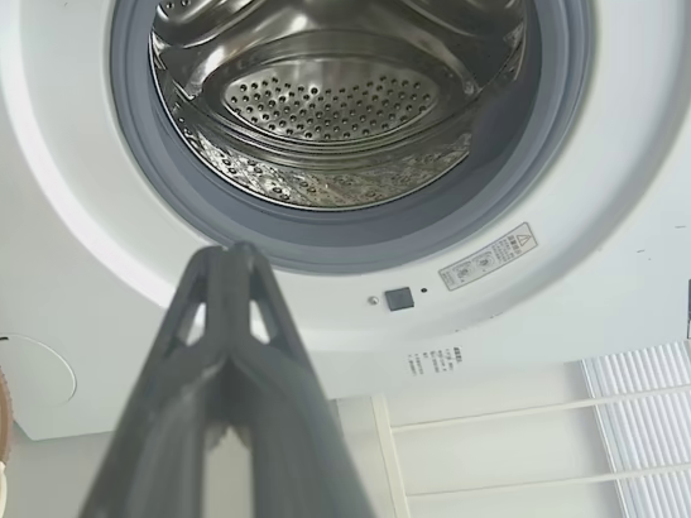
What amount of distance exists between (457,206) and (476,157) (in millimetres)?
42

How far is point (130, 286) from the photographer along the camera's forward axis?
54.2 cm

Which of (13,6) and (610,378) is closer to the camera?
(13,6)

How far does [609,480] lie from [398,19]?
1458 millimetres

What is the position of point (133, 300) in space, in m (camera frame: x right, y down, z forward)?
(-0.196, 0.039, 0.551)

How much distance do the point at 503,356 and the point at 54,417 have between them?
0.477 meters

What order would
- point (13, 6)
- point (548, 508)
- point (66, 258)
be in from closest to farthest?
point (13, 6)
point (66, 258)
point (548, 508)

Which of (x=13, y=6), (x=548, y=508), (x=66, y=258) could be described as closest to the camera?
(x=13, y=6)

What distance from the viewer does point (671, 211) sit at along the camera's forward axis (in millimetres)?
505

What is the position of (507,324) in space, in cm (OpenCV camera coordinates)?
(13.6, 5.6, 57.1)

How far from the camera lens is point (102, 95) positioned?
0.456 m

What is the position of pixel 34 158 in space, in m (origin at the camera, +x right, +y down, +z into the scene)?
(-0.253, -0.081, 0.468)

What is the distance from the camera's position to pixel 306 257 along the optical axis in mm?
552

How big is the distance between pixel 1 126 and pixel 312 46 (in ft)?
1.522

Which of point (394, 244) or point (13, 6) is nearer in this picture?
point (13, 6)

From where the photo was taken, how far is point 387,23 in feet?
2.618

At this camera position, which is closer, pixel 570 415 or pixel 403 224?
pixel 403 224

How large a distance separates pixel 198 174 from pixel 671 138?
0.356 metres

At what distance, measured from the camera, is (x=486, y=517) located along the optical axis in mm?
1836

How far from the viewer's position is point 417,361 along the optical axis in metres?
0.597

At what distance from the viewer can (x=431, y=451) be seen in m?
1.949

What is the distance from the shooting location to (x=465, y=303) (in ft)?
1.899

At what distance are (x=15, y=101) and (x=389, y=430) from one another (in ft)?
5.745
